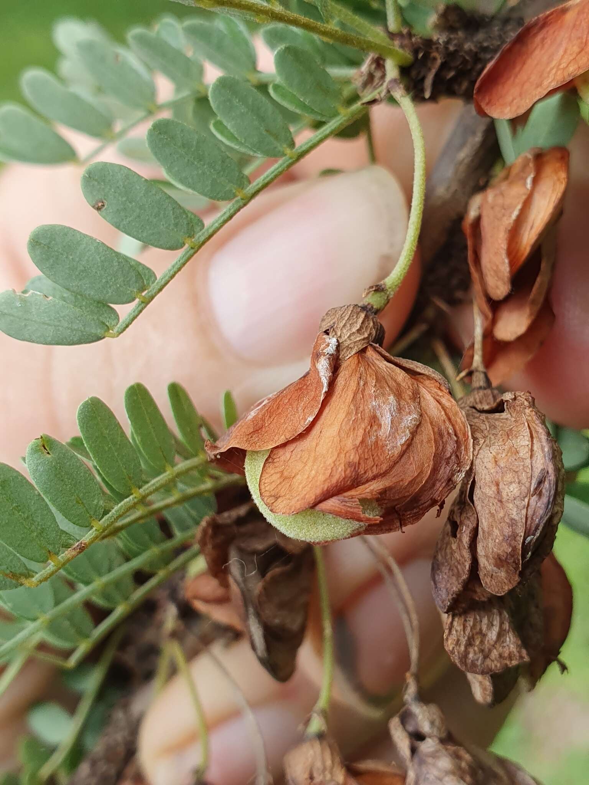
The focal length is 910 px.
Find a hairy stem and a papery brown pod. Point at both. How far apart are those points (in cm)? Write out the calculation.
Hairy stem: pixel (240, 205), depth ≈ 6.5 cm
Papery brown pod: pixel (357, 432), depth ≈ 5.2 cm
Gap in the image plane ≈ 1.7 cm
Depth gap = 6.5 - 5.2 = 1.3 cm
Total distance = √(gap in the image plane² + depth gap²) = √(1.7² + 1.3²) = 2.1 cm
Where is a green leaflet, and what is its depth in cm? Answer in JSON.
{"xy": [85, 265], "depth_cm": 6.3}
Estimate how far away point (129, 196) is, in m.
0.063
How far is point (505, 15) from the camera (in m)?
0.075
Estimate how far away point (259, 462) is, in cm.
5.4
